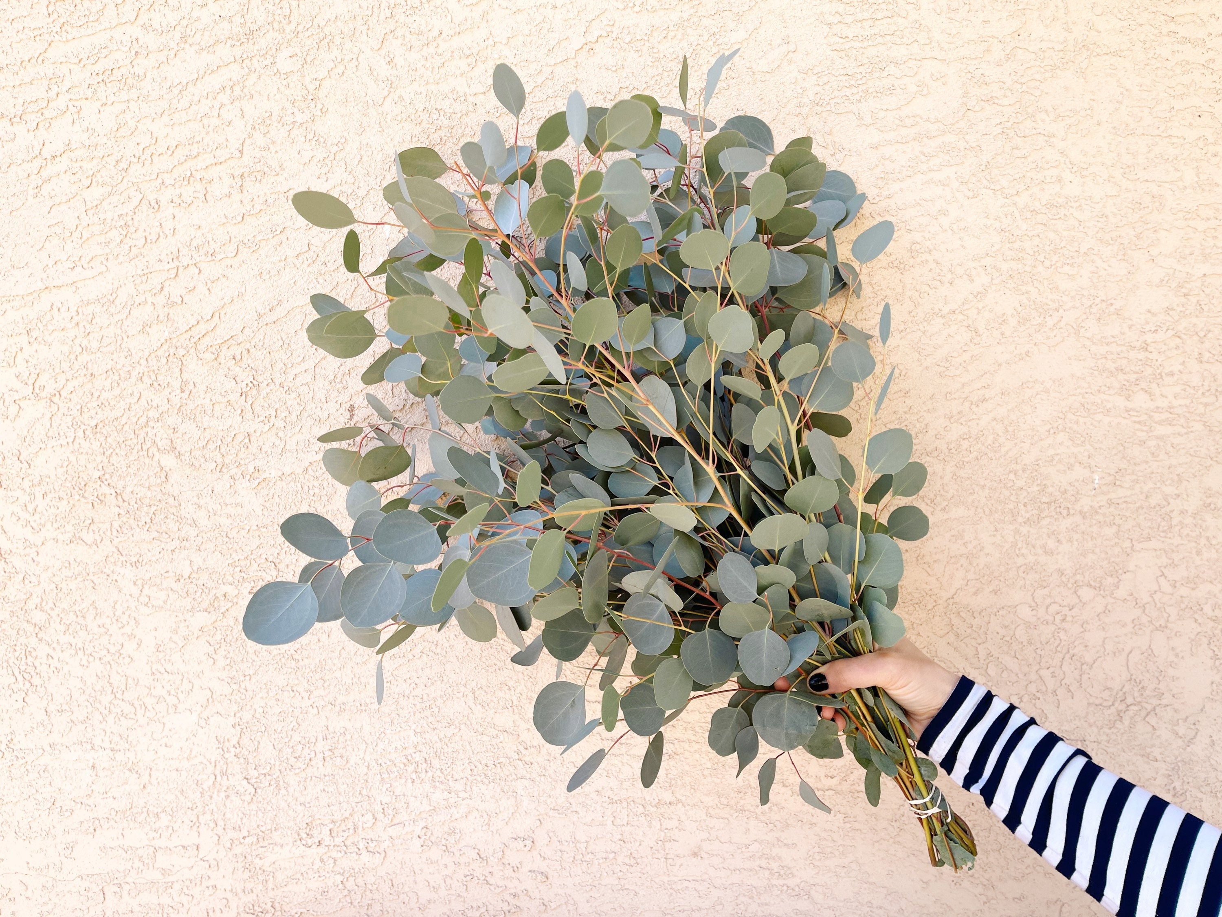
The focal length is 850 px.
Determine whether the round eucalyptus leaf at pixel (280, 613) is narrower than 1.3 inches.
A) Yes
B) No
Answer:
B)
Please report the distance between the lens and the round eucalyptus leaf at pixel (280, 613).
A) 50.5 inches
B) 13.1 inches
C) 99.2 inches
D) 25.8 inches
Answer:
D)
